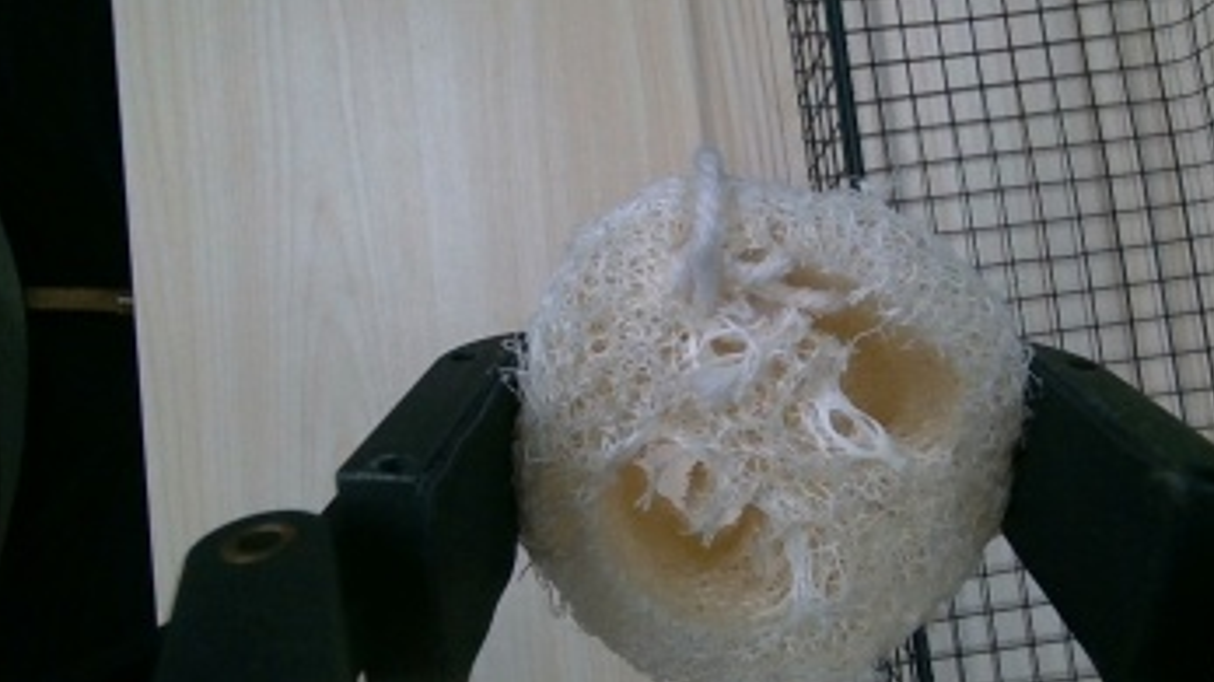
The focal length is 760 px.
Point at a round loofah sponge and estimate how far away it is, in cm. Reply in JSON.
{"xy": [771, 372], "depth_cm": 7.3}
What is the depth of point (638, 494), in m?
0.075
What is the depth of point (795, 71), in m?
0.274
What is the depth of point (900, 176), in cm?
27.1
